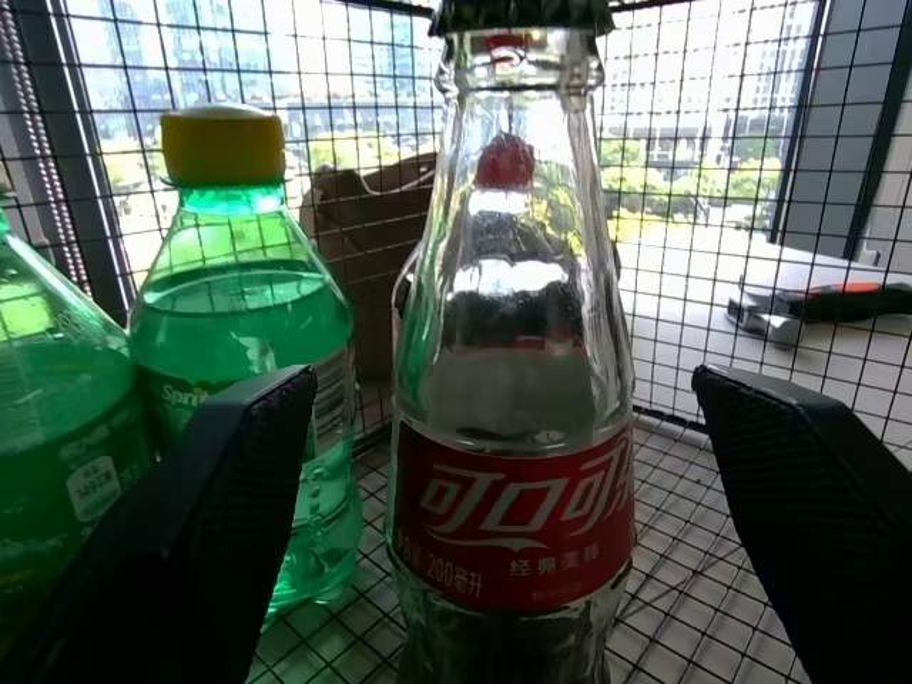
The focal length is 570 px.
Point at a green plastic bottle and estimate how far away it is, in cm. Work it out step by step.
Pixel: (250, 342)
Edges: (150, 393), (352, 318)
Apparent span = sqrt((352 - 150)^2 + (393 - 318)^2) = 215 px
Actual span: about 6.0 cm
Distance from the camera = focal length * actual span / apparent span = 570 * 6.0 / 215 = 15.9 cm
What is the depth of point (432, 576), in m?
0.11
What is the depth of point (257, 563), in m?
0.07
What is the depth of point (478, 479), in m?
0.10
